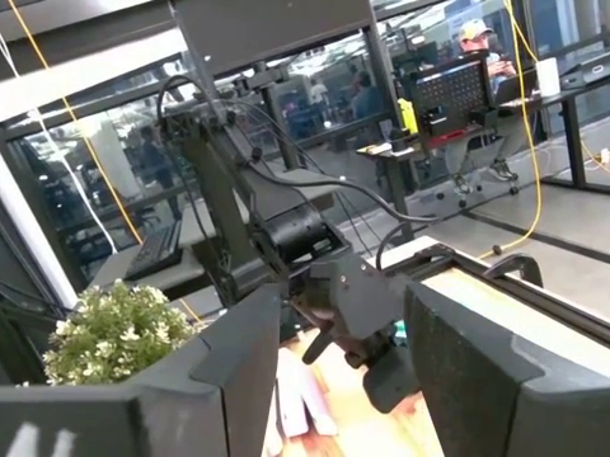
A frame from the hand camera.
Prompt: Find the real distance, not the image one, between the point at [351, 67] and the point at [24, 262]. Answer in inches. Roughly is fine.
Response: Approximately 118 inches.

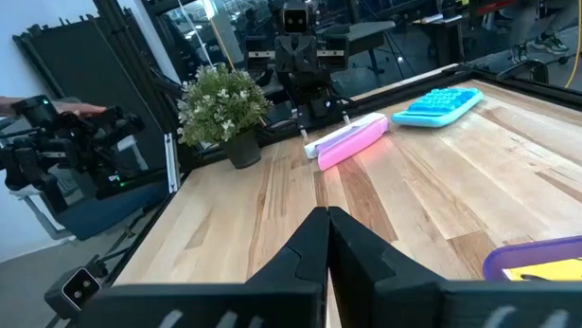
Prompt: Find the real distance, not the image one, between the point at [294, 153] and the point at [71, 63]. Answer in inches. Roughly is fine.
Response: Approximately 116 inches.

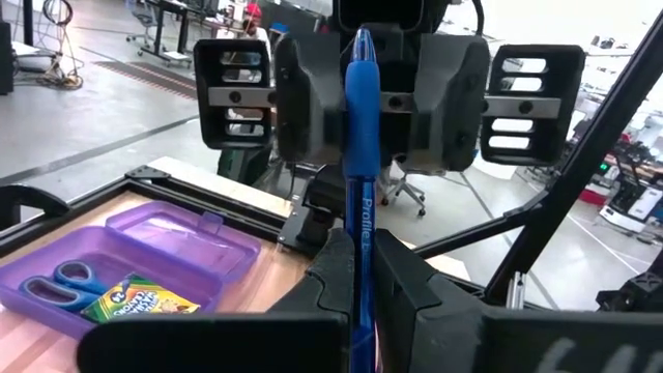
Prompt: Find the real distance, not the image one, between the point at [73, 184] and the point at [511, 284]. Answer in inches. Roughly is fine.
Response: Approximately 93 inches.

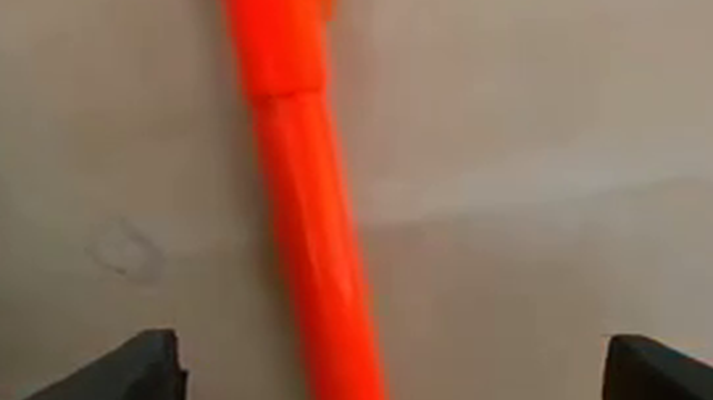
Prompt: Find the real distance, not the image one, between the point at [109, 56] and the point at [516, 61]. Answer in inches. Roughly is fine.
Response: Approximately 2 inches.

